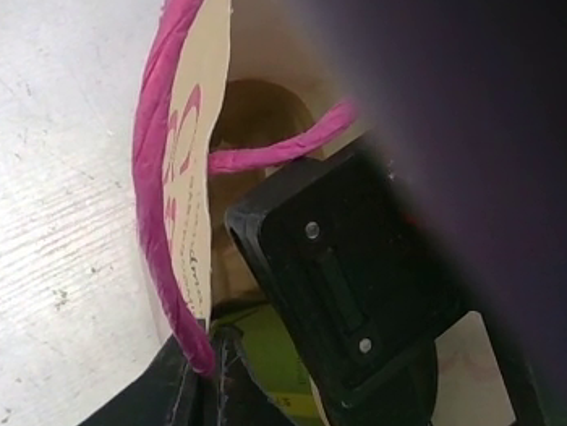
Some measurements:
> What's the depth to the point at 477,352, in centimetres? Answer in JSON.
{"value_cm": 43.2}
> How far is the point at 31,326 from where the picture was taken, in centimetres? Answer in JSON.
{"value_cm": 38.0}
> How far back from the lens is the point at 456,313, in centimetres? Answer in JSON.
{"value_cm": 14.4}
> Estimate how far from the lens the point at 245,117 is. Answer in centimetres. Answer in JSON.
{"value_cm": 36.8}
